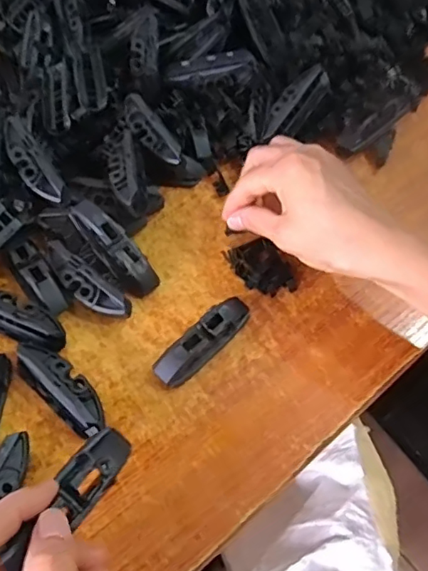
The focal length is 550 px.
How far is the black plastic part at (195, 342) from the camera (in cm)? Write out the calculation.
Edge pixels: (160, 381), (244, 302)
Real span ≈ 7.1 cm
Span in pixels = √((244 − 160)² + (381 − 302)²) = 115 px
Distance from the camera = focal length × real span / span in pixels = 550 × 7.1 / 115 = 34.0 cm
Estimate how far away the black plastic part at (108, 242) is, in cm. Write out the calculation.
Edge pixels: (77, 202), (151, 292)
Real span ≈ 7.5 cm
Span in pixels = √((151 − 77)² + (292 − 202)²) = 117 px
Distance from the camera = focal length × real span / span in pixels = 550 × 7.5 / 117 = 35.3 cm
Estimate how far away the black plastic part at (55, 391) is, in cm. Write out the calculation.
Edge pixels: (21, 343), (102, 428)
Real span ≈ 6.8 cm
Span in pixels = √((102 − 21)² + (428 − 343)²) = 117 px
Distance from the camera = focal length × real span / span in pixels = 550 × 6.8 / 117 = 32.0 cm
